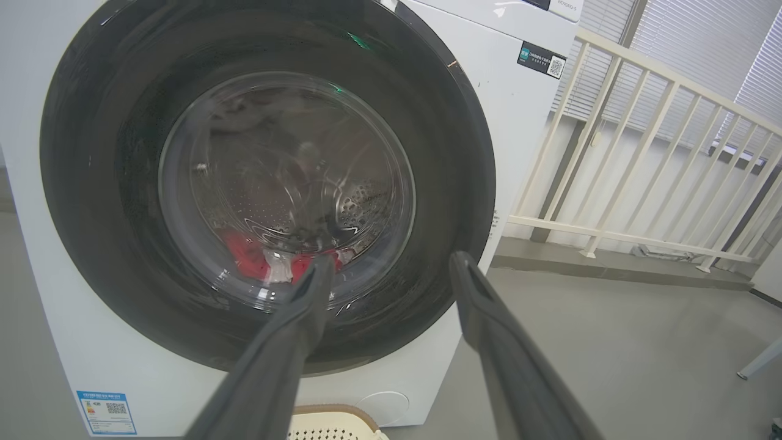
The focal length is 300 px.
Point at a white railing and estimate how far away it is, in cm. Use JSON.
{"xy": [704, 245], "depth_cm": 180.9}
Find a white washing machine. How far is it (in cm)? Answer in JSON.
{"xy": [242, 136], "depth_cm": 35.4}
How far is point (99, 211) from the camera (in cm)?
29.8
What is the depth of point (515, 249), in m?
1.602
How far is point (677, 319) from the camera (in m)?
1.353
